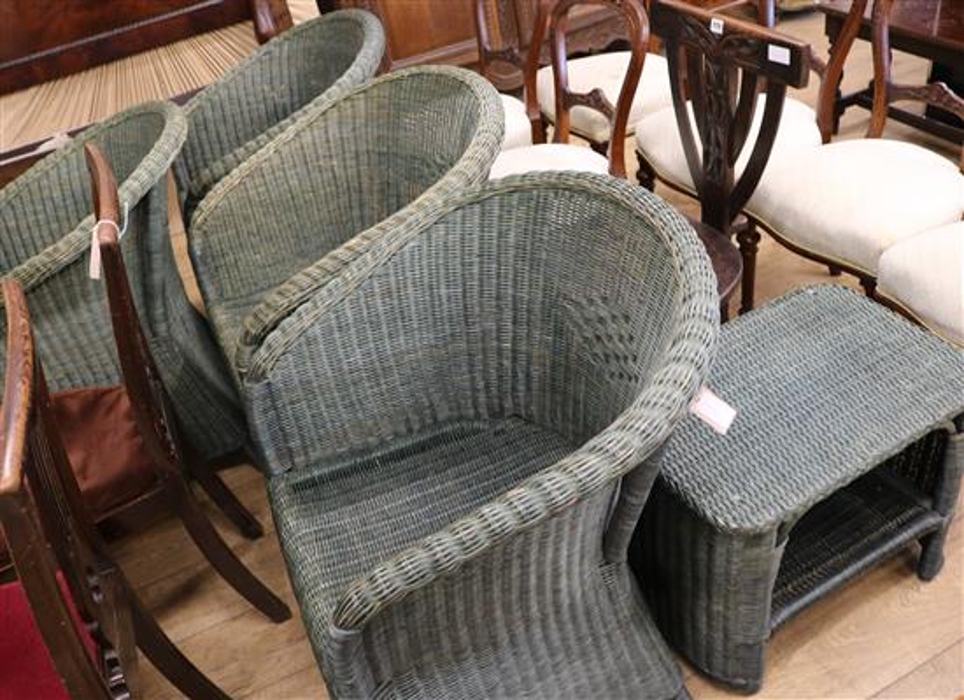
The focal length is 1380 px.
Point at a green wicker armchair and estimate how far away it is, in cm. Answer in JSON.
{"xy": [337, 190], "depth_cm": 241.2}
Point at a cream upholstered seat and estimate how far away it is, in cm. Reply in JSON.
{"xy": [672, 146], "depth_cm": 267.9}
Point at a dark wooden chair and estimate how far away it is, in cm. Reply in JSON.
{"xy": [162, 413], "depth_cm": 202.2}
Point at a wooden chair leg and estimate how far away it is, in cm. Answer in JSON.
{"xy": [223, 553], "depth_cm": 213.1}
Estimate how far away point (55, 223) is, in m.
2.417
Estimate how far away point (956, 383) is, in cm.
194.9
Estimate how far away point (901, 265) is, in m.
2.201
